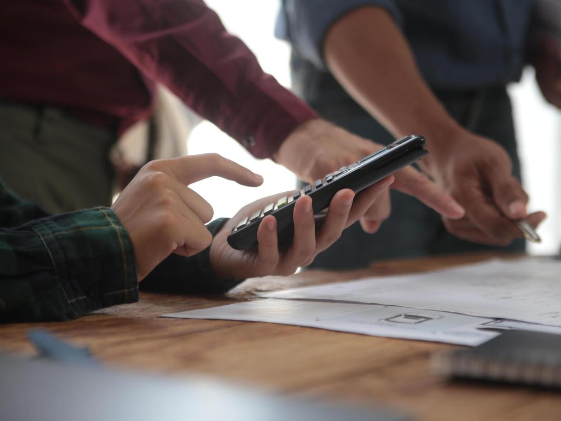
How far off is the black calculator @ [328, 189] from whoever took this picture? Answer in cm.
Its depth is about 81.2 cm.
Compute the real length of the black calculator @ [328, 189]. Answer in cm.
Roughly 18.5 cm.
